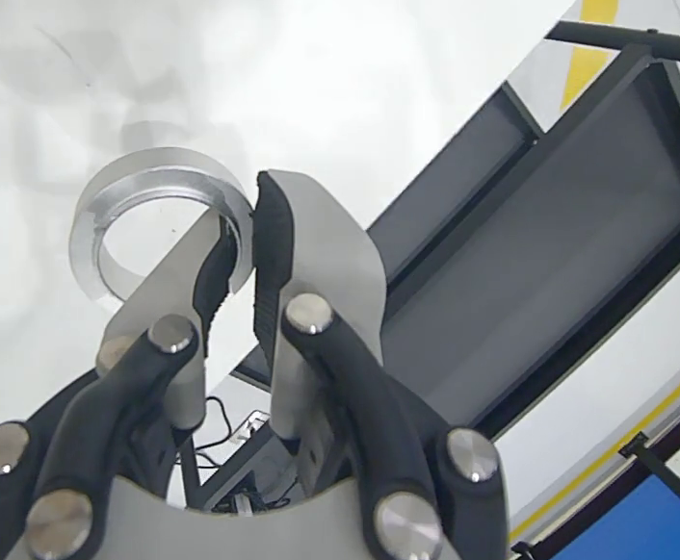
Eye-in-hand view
Query: Which has the lower depth value, the spot at pixel <424, 327> or the spot at pixel <212, 238>?
Result: the spot at pixel <212, 238>
Query: What's the depth of the spot at pixel <313, 443> in this frame?
Result: 9.0 centimetres
Query: Guess how far the spot at pixel <10, 533> is from the lens.
Result: 5.9 centimetres
Query: I'm trying to figure out how much farther back the spot at pixel <646, 294> is than the spot at pixel <427, 271>. Any idea?
Result: 18.6 centimetres
Query: What's the camera depth reading for the spot at pixel <582, 48>?
Result: 98.0 centimetres
Query: How far is it from the spot at pixel <427, 271> over to the spot at pixel <646, 294>?
Result: 40.0 centimetres
